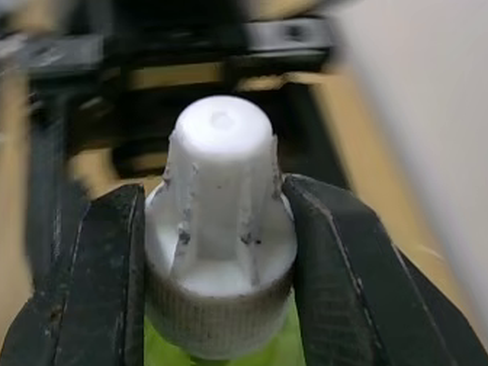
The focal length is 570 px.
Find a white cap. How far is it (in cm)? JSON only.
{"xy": [220, 234], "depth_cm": 8.4}
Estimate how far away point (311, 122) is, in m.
0.148
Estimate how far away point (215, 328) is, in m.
0.087
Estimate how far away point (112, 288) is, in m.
0.070
